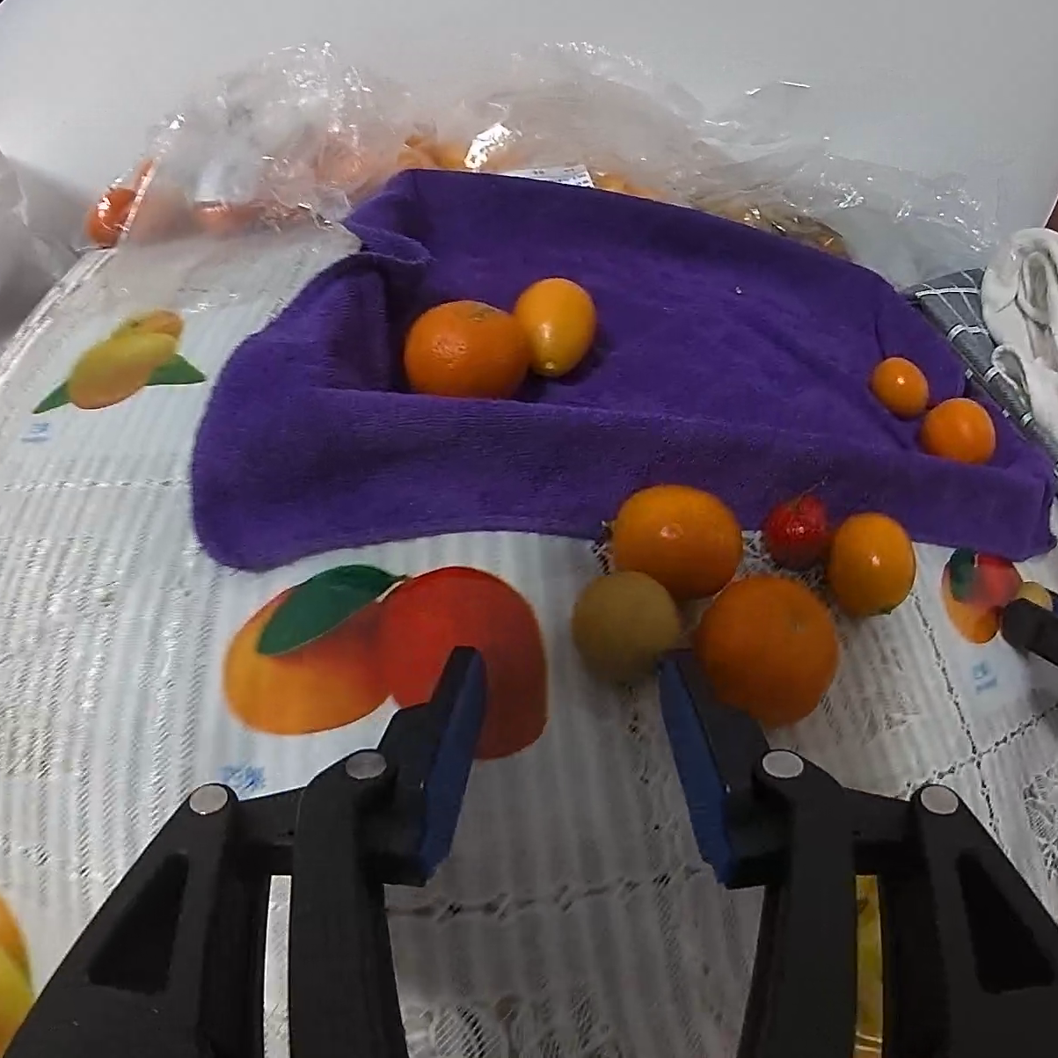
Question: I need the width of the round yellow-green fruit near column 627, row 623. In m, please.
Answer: around 0.026 m

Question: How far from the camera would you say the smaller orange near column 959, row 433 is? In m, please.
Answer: around 0.205 m

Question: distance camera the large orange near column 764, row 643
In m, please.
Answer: around 0.120 m

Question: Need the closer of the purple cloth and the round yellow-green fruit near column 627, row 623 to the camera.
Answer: the round yellow-green fruit

